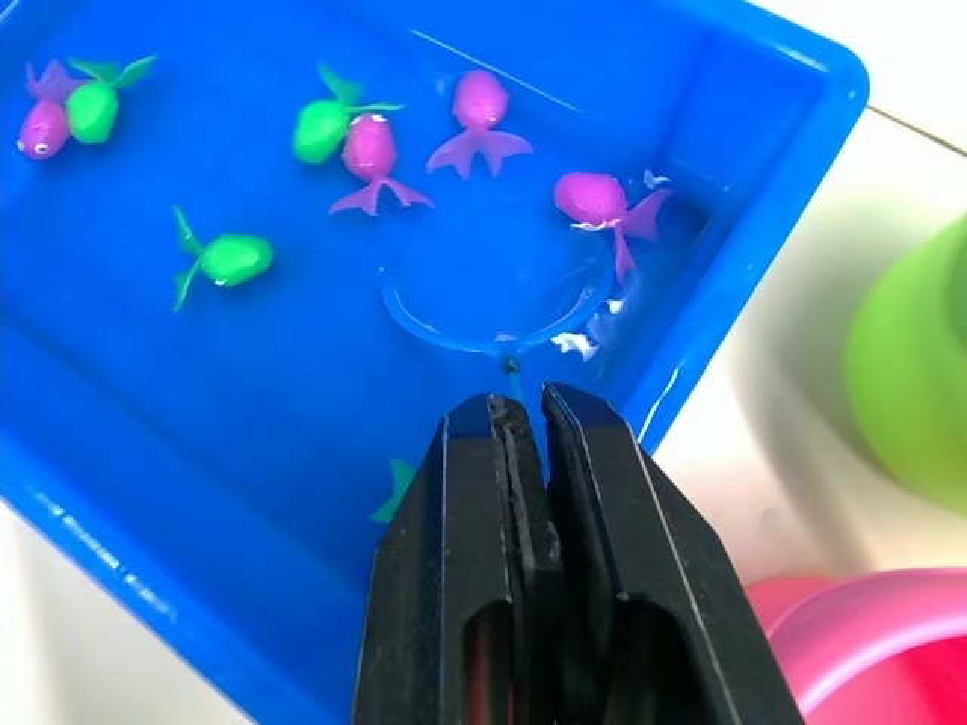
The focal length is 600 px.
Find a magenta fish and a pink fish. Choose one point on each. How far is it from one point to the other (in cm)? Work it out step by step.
Magenta fish: at (46, 132), depth ≈ 20.4 cm
Pink fish: at (481, 97), depth ≈ 19.9 cm
Difference in the image plane ≈ 15.1 cm
Depth difference = 20.4 - 19.9 = 0.5 cm
Distance = sqrt(difference in the image plane^2 + depth difference^2) = sqrt(15.1^2 + 0.5^2) = 15.1 cm
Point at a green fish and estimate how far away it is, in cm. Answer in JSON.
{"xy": [324, 120], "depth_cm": 19.9}
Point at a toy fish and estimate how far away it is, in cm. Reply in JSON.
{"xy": [367, 154], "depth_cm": 19.7}
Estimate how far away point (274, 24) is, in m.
0.22
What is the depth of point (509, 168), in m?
0.20
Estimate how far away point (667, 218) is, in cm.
19.3
